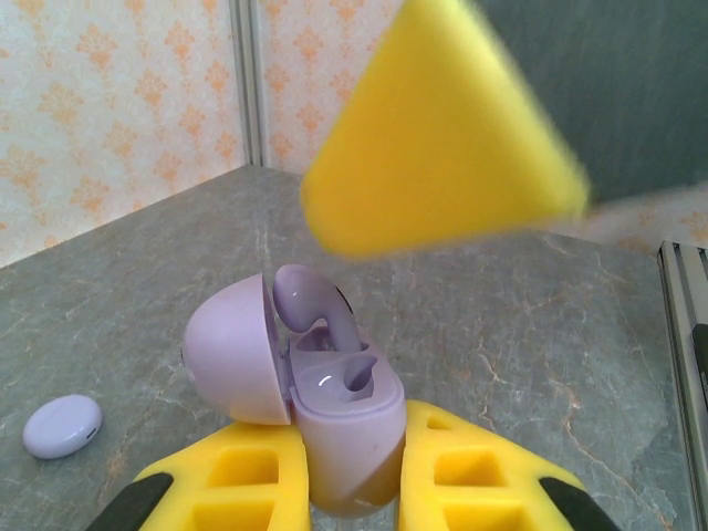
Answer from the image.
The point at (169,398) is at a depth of 36 centimetres.
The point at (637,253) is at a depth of 59 centimetres.
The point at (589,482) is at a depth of 30 centimetres.
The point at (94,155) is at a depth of 61 centimetres.
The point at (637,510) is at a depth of 29 centimetres.
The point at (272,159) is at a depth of 89 centimetres.
